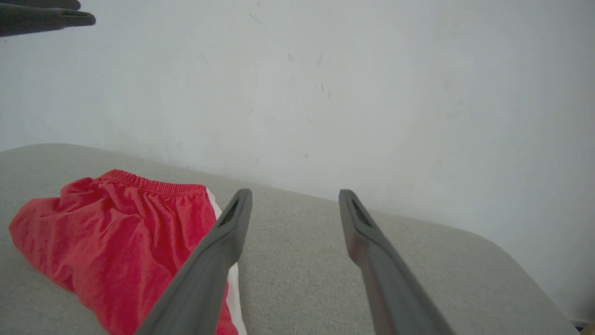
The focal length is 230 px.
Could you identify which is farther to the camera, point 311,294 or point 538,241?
point 538,241

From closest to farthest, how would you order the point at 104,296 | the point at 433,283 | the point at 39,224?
the point at 104,296, the point at 39,224, the point at 433,283

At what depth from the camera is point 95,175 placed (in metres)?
0.39

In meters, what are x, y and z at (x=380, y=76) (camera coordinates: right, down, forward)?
(0.168, -0.177, 0.451)

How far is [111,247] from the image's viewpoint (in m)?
0.21

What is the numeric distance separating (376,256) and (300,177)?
518 millimetres

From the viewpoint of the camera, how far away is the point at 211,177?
0.46 meters

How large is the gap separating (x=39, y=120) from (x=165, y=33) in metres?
0.57

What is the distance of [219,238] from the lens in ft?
0.24

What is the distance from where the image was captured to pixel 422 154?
0.50 metres

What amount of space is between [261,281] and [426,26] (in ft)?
1.61

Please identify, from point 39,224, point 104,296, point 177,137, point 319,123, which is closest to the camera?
point 104,296

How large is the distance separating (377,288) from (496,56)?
53.5 centimetres

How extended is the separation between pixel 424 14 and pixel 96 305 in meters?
0.59

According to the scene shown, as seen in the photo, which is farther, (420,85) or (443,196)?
(443,196)

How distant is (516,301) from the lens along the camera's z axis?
290mm

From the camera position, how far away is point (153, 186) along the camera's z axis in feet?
0.97

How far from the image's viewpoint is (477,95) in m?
0.43

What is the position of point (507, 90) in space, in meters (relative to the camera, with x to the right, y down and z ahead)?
(0.402, -0.143, 0.419)

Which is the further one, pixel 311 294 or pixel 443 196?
pixel 443 196

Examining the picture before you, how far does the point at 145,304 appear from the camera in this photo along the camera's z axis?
0.19m

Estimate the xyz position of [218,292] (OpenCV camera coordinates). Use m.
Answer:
(-0.022, 0.036, 0.065)

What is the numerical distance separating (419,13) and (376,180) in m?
0.34
